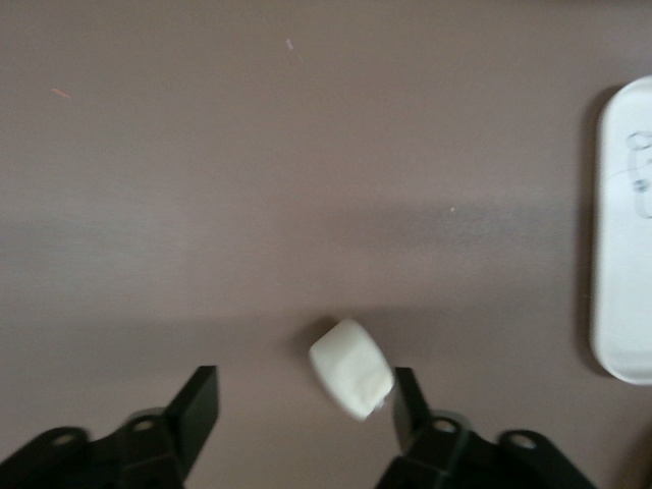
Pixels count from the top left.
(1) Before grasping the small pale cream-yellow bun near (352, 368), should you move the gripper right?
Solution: Yep.
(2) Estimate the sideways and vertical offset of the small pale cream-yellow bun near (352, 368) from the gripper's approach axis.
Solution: 2.6 cm right; 2.3 cm down.
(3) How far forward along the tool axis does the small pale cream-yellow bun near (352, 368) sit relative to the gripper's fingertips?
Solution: Approximately 9.0 cm.
